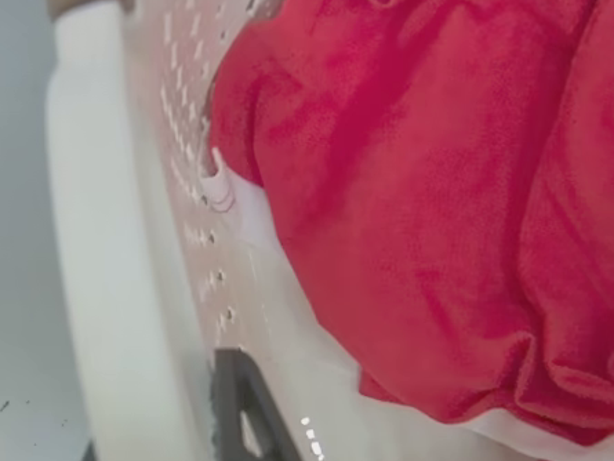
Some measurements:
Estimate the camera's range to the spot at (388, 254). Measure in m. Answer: 0.197 metres
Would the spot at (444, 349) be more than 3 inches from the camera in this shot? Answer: Yes
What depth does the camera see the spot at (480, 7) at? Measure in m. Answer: 0.202 metres
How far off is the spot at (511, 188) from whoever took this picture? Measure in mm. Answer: 205 millimetres
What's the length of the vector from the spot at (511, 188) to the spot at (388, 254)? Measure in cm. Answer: 4.0 centimetres
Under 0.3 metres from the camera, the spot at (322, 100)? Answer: Yes
